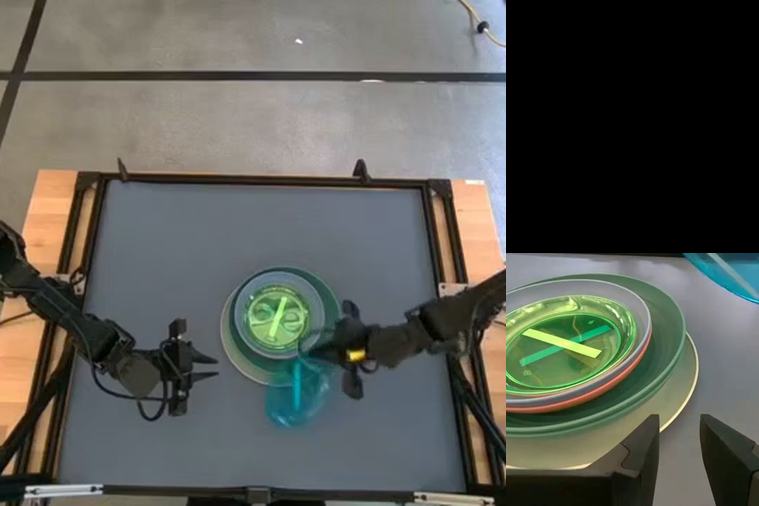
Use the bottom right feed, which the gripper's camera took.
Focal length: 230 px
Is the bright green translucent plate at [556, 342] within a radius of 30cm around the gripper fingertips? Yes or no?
yes

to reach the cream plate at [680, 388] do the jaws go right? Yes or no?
yes

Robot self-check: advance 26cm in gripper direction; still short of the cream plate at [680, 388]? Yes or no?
no

